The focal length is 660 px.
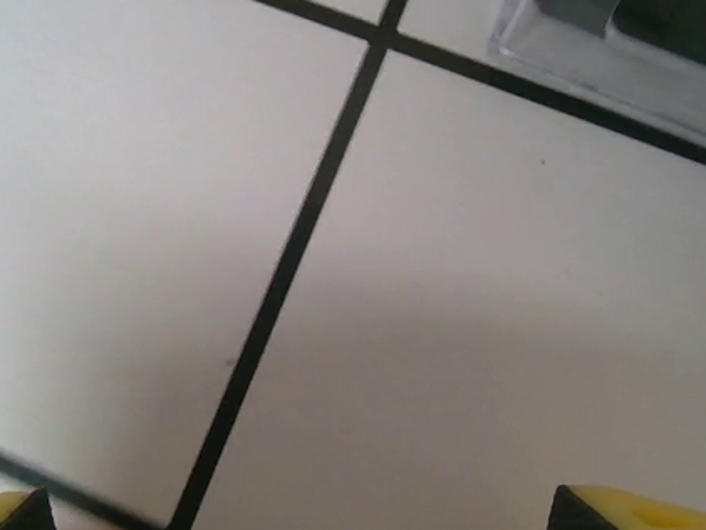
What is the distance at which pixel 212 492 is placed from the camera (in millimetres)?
114

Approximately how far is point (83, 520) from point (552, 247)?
0.318 feet

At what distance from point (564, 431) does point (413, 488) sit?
0.03 m

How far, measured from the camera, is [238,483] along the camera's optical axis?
114 mm

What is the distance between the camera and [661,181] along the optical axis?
125 mm

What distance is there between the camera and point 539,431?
0.387 feet

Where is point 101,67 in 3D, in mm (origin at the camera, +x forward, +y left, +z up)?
(123, 48, 38)

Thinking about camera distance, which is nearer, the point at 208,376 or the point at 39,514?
the point at 39,514

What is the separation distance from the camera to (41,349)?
0.380 feet

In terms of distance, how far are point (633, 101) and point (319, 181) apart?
0.06 m

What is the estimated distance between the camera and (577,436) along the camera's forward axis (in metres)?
0.12

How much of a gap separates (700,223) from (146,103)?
103 mm

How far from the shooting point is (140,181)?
4.75 inches

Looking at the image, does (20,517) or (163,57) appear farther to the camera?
(163,57)

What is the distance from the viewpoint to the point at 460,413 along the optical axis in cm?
11.8

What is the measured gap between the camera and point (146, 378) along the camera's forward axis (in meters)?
0.12

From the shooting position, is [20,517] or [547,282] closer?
[20,517]

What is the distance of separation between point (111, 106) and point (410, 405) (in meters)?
0.08

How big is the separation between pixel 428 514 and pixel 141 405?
5.4cm

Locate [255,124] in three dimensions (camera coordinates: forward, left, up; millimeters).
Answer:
(123, 18, 26)

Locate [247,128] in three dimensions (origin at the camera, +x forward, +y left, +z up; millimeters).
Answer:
(123, 20, 26)
